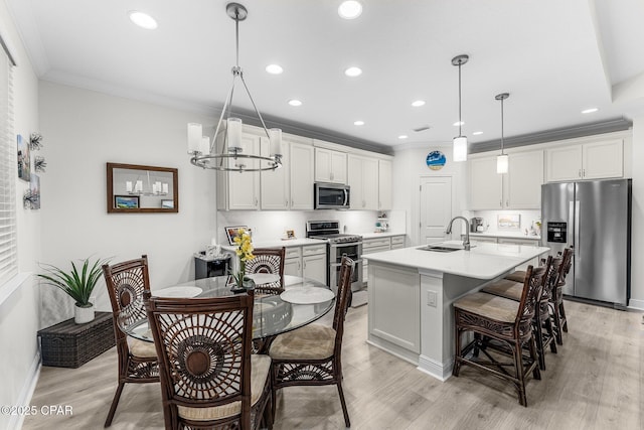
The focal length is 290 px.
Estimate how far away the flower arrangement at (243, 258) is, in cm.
191.1
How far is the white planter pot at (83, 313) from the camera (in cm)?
271.1
